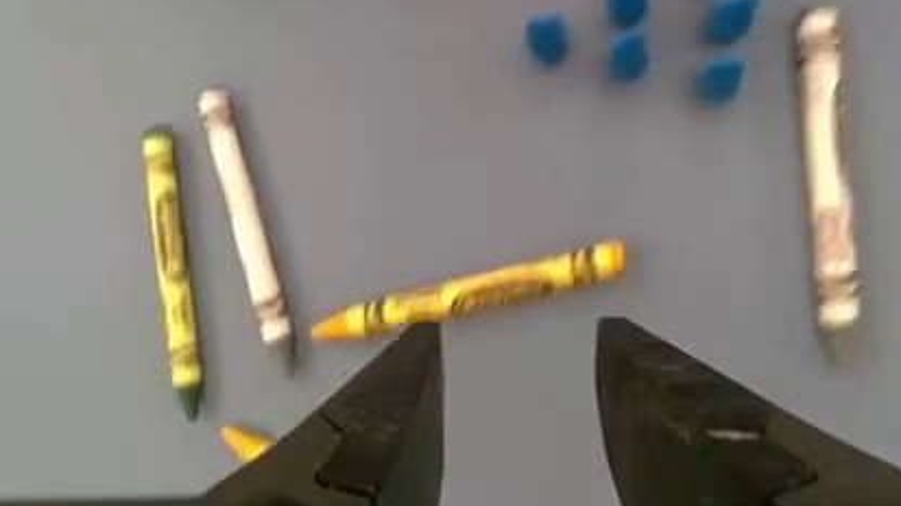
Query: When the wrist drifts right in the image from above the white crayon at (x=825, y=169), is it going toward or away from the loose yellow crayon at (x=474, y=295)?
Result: away from
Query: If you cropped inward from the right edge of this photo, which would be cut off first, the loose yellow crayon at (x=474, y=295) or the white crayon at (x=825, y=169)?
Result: the white crayon
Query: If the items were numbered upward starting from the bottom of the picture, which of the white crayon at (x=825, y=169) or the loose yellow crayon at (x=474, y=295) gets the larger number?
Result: the white crayon
